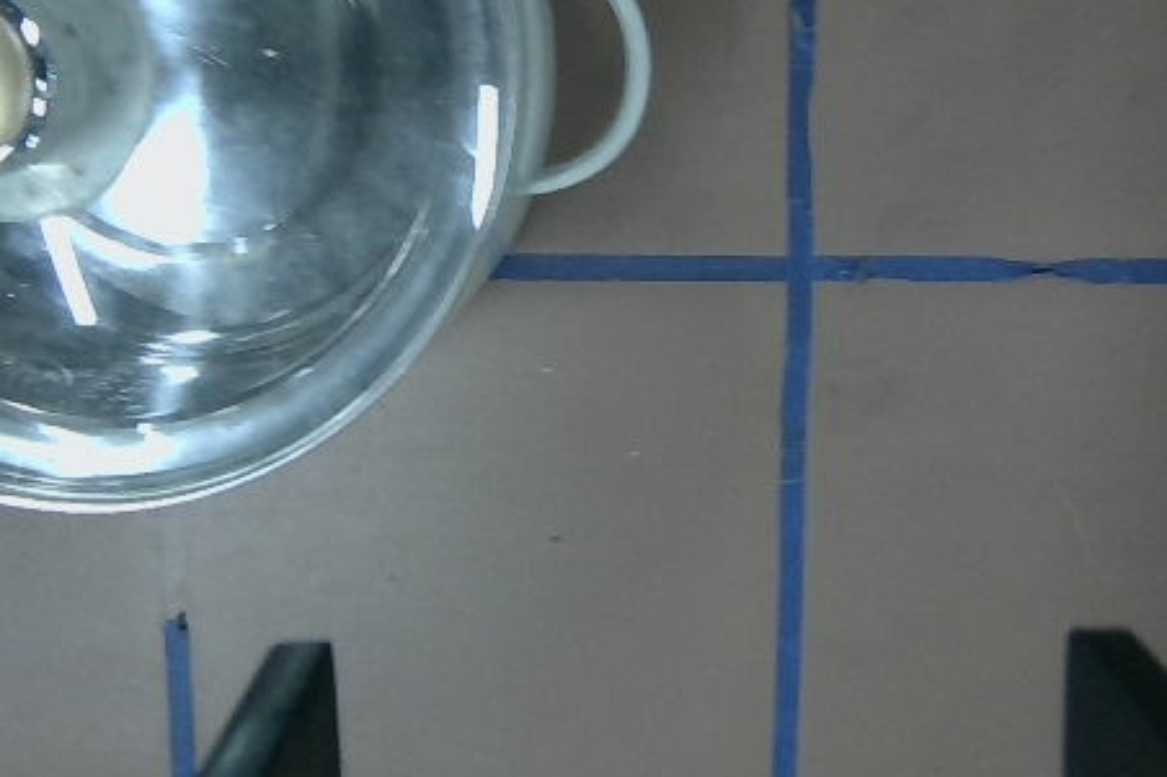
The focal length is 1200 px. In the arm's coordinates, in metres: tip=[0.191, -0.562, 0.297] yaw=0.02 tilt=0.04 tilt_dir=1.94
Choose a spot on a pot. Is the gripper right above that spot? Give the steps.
Pot: at (63, 280)
Where the gripper would land: (650, 325)
Offset right in the image ≈ -0.187 m
Offset up in the image ≈ 0.031 m
Image right, in the arm's axes = (cos(yaw), sin(yaw)) = (cos(0.02), sin(0.02)) = (1.000, 0.020)
Image up, in the arm's axes = (-sin(yaw), cos(yaw)) = (-0.020, 1.000)
Move = offset right × image right + offset up × image up = -0.187 × (1.000, 0.020) + 0.031 × (-0.020, 1.000) = (-0.188, 0.027) m
New position = tip + move = (0.191, -0.562) + (-0.188, 0.027) = (0.003, -0.535) m
Length of the move = √((-0.188)² + 0.027²) = 0.190 m
Lined up (within 0.02 m)? 0.190 ≥ 0.02, so no
